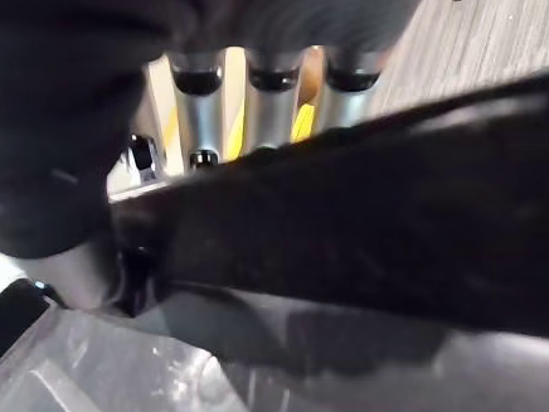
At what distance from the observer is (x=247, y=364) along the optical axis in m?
0.09

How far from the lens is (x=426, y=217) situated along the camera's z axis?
0.229 ft

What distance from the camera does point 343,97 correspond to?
0.488 feet

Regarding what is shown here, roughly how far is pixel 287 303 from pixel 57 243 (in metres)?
0.05

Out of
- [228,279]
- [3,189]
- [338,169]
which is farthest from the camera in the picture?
[228,279]

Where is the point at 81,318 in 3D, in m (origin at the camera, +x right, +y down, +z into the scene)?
(-0.073, 0.042, 0.139)

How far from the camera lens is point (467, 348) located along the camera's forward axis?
6.7cm

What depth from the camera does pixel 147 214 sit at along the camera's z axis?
0.340 ft

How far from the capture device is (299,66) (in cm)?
13.5

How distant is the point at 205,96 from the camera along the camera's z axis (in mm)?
119

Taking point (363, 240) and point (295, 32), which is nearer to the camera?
point (363, 240)

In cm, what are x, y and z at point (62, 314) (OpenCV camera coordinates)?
(-8.7, 4.4, 15.1)

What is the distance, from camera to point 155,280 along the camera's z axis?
120 mm

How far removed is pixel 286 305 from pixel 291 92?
83 millimetres

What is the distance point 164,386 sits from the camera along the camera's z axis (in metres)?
0.10

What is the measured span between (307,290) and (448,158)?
0.04 metres

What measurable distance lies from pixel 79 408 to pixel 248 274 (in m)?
0.07

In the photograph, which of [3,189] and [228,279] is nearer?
[3,189]

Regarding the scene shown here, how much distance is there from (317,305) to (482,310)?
0.101ft

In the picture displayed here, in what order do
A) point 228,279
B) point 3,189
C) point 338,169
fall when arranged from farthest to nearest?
point 228,279
point 338,169
point 3,189

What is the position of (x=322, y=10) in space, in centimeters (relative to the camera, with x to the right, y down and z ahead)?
(1.1, -4.6, 10.4)

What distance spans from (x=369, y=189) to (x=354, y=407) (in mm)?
39
